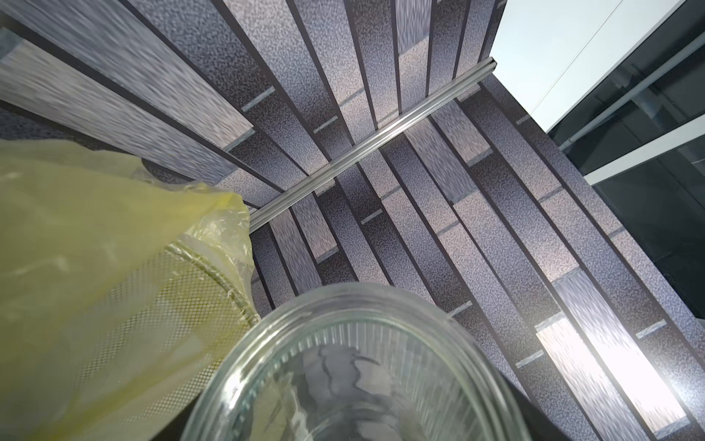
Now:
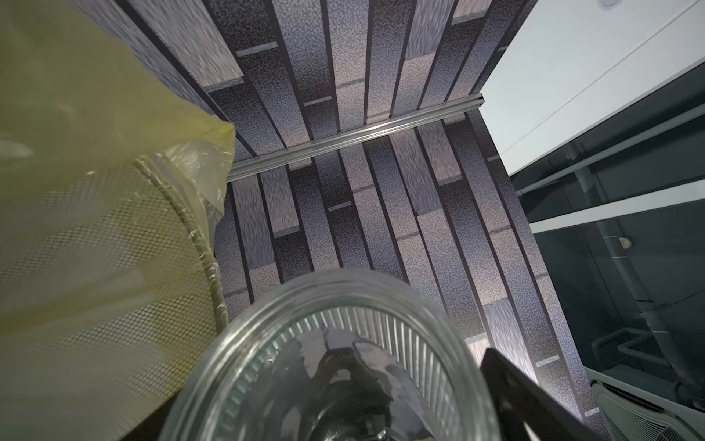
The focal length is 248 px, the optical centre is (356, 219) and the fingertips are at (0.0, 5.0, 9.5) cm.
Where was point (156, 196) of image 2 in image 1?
[192, 269]
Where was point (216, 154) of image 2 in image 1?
[232, 217]
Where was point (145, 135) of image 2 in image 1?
[143, 241]
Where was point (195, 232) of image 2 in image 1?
[232, 291]
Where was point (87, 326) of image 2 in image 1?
[166, 394]
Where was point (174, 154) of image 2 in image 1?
[195, 230]
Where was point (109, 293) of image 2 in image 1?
[176, 361]
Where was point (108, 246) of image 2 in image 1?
[165, 322]
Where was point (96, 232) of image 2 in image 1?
[153, 312]
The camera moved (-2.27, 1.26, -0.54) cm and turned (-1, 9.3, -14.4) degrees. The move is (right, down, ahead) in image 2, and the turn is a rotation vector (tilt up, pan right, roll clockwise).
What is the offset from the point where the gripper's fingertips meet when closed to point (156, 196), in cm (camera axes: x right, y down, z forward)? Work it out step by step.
Same point in image 1: (192, 269)
Lens distortion: small
Without the rotation = (192, 269) rotated by (1, -9.3, 14.4) degrees = (119, 218)
Disparity in x = 119 - 156 = -37 px
Pixels from centre = 119 - 356 = -237 px
Depth = (focal length × move right - pixels from centre × move ahead) / disparity = (248 × (-2.27) - (-237) × (-0.54)) / (-37) = (-562.96 - 127.98) / (-37) = -690.94 / (-37) = 18.7 cm
Right of the camera = (x - centre x) × depth / focal length = (156 - 356) × 18.7 / 248 = -15.1 cm
Down from the camera = (y - centre y) × depth / focal length = (196 - 219) × 18.7 / 248 = -1.7 cm
From the fingertips = (right, down, depth) - fingertips = (-15.1, -1.7, 18.7) - (0.0, 5.0, 9.5) = (-15.1, -6.7, 9.2) cm
Is that point where the fingertips would close? no
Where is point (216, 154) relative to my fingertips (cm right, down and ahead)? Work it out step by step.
Same point in image 1: (232, 217)
Lens distortion: small
Without the rotation = (232, 217) rotated by (1, -9.3, 14.4) degrees = (183, 173)
Disparity in x = 183 - 216 = -33 px
Pixels from centre = 183 - 356 = -173 px
Depth = (focal length × move right - pixels from centre × move ahead) / disparity = (248 × (-2.27) - (-173) × (-0.54)) / (-33) = (-562.96 - 93.42) / (-33) = -656.38 / (-33) = 19.9 cm
Right of the camera ≈ -11.2 cm
Down from the camera ≈ -4.8 cm
From the fingertips = (right, down, depth) - fingertips = (-11.2, -4.8, 19.9) - (0.0, 5.0, 9.5) = (-11.2, -9.8, 10.4) cm
Is that point where the fingertips would close? no
